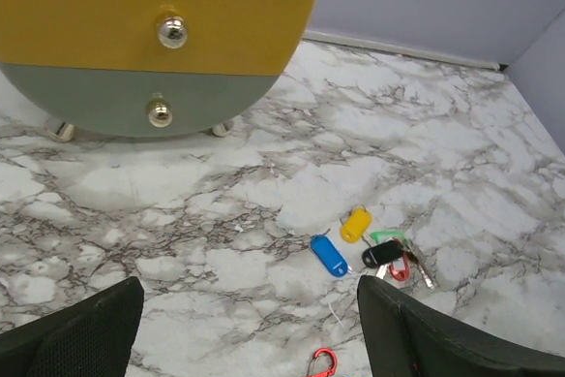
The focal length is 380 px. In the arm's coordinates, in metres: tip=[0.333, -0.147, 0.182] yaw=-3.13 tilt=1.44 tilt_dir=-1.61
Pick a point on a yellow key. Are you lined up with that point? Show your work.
Yellow key: pixel (352, 230)
Where the gripper would land if lowered straight down: (186, 374)
Error right in the image ≈ 0.159 m
Error up in the image ≈ 0.155 m
Image right, in the arm's axes = (cos(yaw), sin(yaw)) = (cos(-3.13), sin(-3.13)) = (-1.000, -0.012)
Image up, in the arm's axes = (-sin(yaw), cos(yaw)) = (0.012, -1.000)
Move = error right × image right + error up × image up = 0.159 × (-1.000, -0.012) + 0.155 × (0.012, -1.000) = (-0.157, -0.157) m
New position = tip + move = (0.333, -0.147) + (-0.157, -0.157) = (0.176, -0.304) m
Distance to move = √((-0.157)² + (-0.157)²) = 0.222 m
Lined up (within 0.02 m)? 0.222 ≥ 0.02, so no
